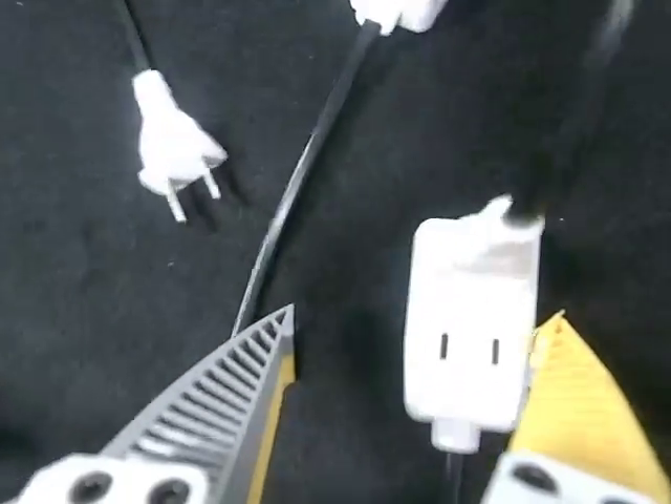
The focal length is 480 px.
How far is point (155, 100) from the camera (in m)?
0.149
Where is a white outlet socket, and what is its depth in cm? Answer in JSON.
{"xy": [466, 336], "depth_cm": 11.7}
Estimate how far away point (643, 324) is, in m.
0.130
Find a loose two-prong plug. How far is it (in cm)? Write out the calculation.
Location: (172, 146)
Edge pixels: (142, 166), (196, 121)
Size in pixels = √((196 - 142)² + (166 - 121)²) = 70 px
True size ≈ 2.2 cm
Depth = focal length × true size / size in pixels = 480 × 2.2 / 70 = 15.1 cm
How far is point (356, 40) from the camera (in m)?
0.142
